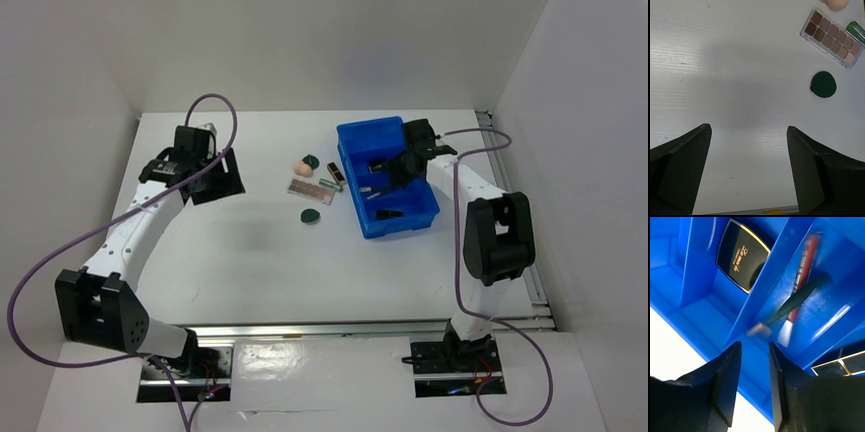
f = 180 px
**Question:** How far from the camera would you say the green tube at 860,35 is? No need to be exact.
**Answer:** 331 mm

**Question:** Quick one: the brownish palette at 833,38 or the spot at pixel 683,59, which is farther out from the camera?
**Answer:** The brownish palette at 833,38

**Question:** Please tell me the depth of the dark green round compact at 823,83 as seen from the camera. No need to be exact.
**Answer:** 346 mm

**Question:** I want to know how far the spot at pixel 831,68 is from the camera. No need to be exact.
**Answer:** 348 mm

